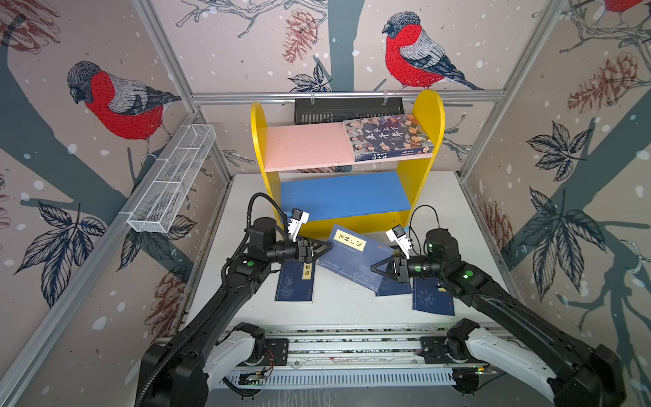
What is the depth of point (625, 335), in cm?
57.0
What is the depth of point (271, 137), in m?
0.773
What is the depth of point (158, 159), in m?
0.780
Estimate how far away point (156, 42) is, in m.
0.779
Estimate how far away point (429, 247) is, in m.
0.601
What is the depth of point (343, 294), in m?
0.863
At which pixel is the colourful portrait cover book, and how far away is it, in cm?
(392, 136), 73.4 cm
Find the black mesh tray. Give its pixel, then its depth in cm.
(323, 111), 96.2 cm
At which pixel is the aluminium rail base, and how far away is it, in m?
(347, 355), 0.746 m
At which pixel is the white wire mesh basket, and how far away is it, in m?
(158, 208), 0.715 m
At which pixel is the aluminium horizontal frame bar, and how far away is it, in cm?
(202, 97), 92.6 cm
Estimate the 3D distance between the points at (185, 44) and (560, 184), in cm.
123.2
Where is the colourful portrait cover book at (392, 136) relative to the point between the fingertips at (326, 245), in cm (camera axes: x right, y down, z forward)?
19.8, -32.5, -0.2
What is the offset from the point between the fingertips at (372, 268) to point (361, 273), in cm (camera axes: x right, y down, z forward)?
-3.1, 1.1, -0.6
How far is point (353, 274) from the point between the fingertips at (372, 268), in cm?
5.5
